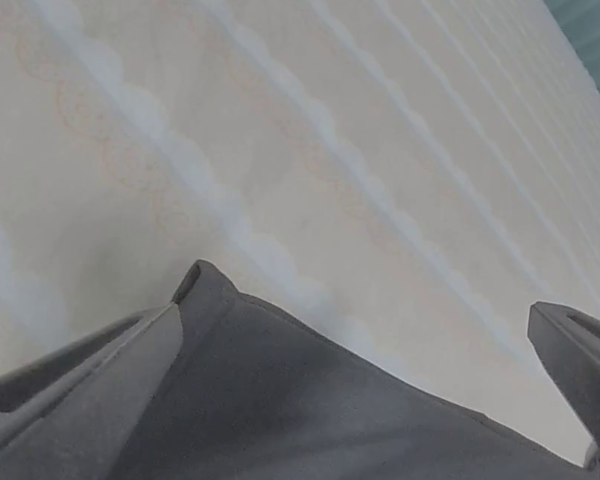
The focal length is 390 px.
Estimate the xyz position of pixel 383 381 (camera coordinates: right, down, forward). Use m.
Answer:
(0.038, 0.069, 0.186)

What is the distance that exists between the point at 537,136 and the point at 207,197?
0.428 metres

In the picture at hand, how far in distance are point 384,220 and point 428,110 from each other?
0.387 feet

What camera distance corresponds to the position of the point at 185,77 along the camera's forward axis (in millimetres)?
169

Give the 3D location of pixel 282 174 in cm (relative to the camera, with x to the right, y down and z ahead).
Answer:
(-0.9, -3.2, 19.0)

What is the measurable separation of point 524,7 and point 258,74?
745 millimetres

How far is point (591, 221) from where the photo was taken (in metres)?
0.461

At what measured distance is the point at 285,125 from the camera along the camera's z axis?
19.7 centimetres

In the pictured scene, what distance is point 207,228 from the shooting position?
16.3 cm

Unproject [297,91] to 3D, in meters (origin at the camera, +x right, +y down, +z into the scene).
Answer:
(-0.003, -0.082, 0.206)

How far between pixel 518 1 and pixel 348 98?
67.8cm

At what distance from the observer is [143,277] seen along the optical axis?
5.72 inches

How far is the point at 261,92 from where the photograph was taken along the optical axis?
192 millimetres

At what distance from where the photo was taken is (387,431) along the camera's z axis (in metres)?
0.180

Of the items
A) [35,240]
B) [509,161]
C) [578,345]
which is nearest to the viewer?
[578,345]

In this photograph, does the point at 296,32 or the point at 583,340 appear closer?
the point at 583,340

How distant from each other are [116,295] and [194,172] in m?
0.059

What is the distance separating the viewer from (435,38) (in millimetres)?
322

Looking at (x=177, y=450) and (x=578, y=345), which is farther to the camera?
(x=177, y=450)

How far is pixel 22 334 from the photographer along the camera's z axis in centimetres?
11.9

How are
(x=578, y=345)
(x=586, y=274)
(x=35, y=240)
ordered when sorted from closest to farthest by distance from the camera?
(x=578, y=345), (x=35, y=240), (x=586, y=274)

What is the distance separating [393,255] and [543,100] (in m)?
0.451
